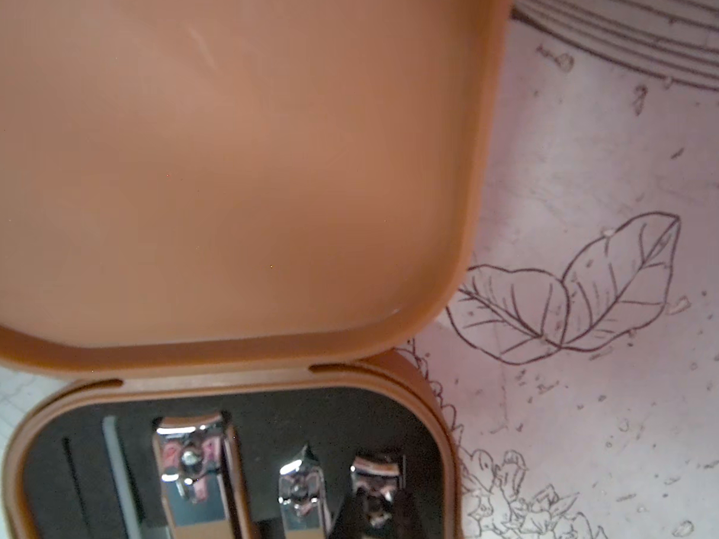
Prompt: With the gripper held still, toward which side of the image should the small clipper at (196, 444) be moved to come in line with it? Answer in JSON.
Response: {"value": "right"}

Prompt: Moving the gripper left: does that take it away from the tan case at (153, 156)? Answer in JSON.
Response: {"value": false}

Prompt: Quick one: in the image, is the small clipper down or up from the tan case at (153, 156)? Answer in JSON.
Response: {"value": "down"}

